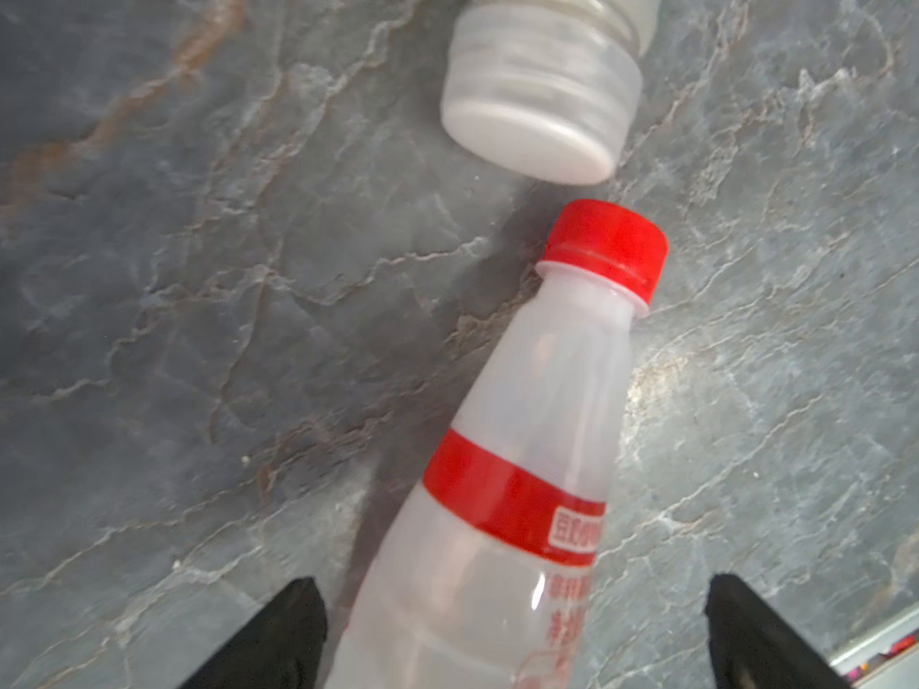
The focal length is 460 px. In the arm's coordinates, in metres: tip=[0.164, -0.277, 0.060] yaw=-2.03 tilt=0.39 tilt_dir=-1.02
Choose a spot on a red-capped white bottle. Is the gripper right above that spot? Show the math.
Red-capped white bottle: pixel (449, 677)
Going straight down, the gripper lands at: (502, 611)
Offset right in the picture ≈ -0.011 m
Offset up in the picture ≈ -0.009 m
Picture right, in the arm's axes = (cos(yaw), sin(yaw)) = (cos(-2.03), sin(-2.03)) = (-0.443, -0.896)
Picture up, in the arm's axes = (-sin(yaw), cos(yaw)) = (0.896, -0.443)
Move = offset right * picture right + offset up * picture up = -0.011 * (-0.443, -0.896) + (-0.009) * (0.896, -0.443) = (-0.003, 0.014) m
New position = tip + move = (0.164, -0.277) + (-0.003, 0.014) = (0.161, -0.263) m
Length of the move = sqrt((-0.003)^2 + 0.014^2) = 0.014 m
Lined up (within 0.02 m)? 0.014 < 0.02, so yes
